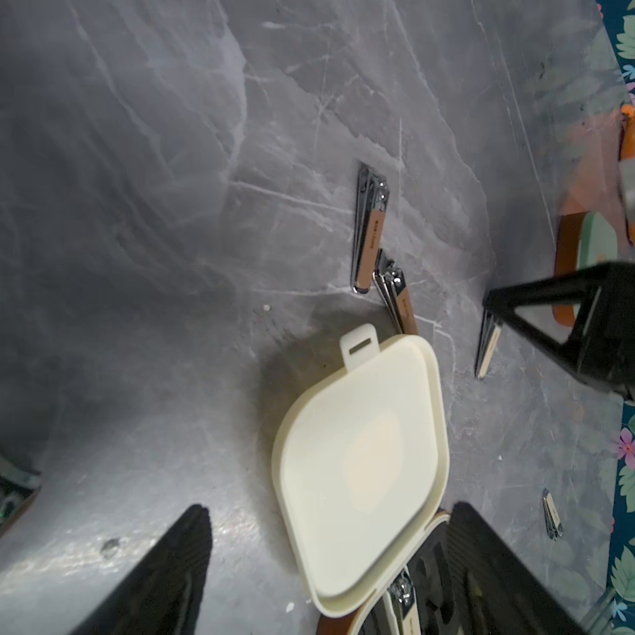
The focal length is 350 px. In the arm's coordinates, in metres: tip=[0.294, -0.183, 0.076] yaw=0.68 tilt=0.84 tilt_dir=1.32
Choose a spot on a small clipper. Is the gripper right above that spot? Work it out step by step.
Small clipper: at (552, 521)
Spot straight below the gripper: (232, 454)
Gap right in the picture ~ 0.364 m
Gap up in the picture ~ -0.157 m
Picture right, in the arm's axes = (cos(yaw), sin(yaw)) = (cos(0.68), sin(0.68)) = (0.778, 0.629)
Picture up, in the arm's axes = (-sin(yaw), cos(yaw)) = (-0.629, 0.778)
Move = gap right * picture right + gap up * picture up = 0.364 * (0.778, 0.629) + (-0.157) * (-0.629, 0.778) = (0.382, 0.107) m
Target = tip + move = (0.294, -0.183) + (0.382, 0.107) = (0.676, -0.076) m
Length of the move = sqrt(0.382**2 + 0.107**2) = 0.397 m
Lined up (within 0.02 m)? 0.397 >= 0.02, so no
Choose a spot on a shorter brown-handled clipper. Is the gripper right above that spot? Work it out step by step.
Shorter brown-handled clipper: at (372, 183)
Spot straight below the gripper: (232, 454)
Gap right in the picture ~ 0.068 m
Gap up in the picture ~ 0.112 m
Picture right, in the arm's axes = (cos(yaw), sin(yaw)) = (cos(0.68), sin(0.68)) = (0.778, 0.629)
Picture up, in the arm's axes = (-sin(yaw), cos(yaw)) = (-0.629, 0.778)
Move = gap right * picture right + gap up * picture up = 0.068 * (0.778, 0.629) + 0.112 * (-0.629, 0.778) = (-0.018, 0.130) m
Target = tip + move = (0.294, -0.183) + (-0.018, 0.130) = (0.276, -0.053) m
Length of the move = sqrt((-0.018)**2 + 0.130**2) = 0.131 m
Lined up (within 0.02 m)? 0.131 >= 0.02, so no
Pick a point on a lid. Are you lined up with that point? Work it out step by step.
Lid: at (362, 444)
Spot straight below the gripper: (232, 454)
Gap right in the picture ~ 0.069 m
Gap up in the picture ~ -0.011 m, after correcting for the viewing angle (in raw pixels, the point is above the landing spot)
Picture right, in the arm's axes = (cos(yaw), sin(yaw)) = (cos(0.68), sin(0.68)) = (0.778, 0.629)
Picture up, in the arm's axes = (-sin(yaw), cos(yaw)) = (-0.629, 0.778)
Move = gap right * picture right + gap up * picture up = 0.069 * (0.778, 0.629) + (-0.011) * (-0.629, 0.778) = (0.061, 0.035) m
Target = tip + move = (0.294, -0.183) + (0.061, 0.035) = (0.355, -0.148) m
Length of the move = sqrt(0.061**2 + 0.035**2) = 0.070 m
Lined up (within 0.02 m)? 0.070 >= 0.02, so no
